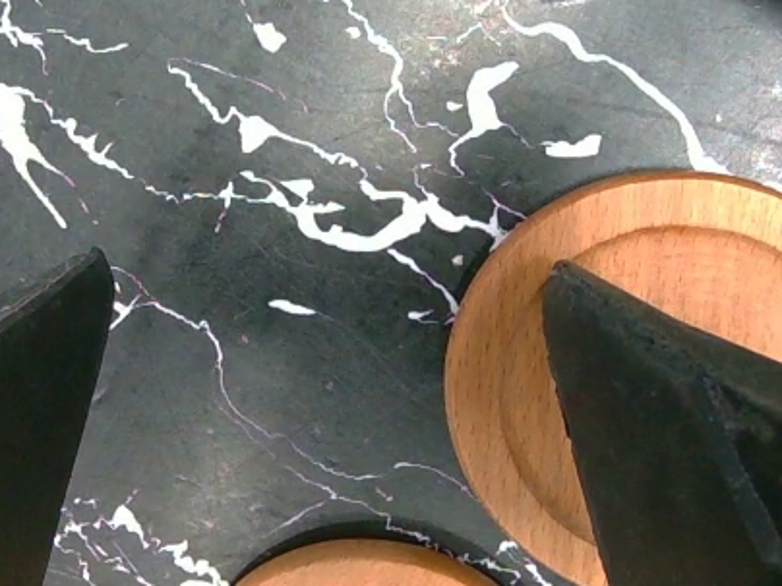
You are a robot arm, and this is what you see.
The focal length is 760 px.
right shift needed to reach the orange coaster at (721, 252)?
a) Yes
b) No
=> a)
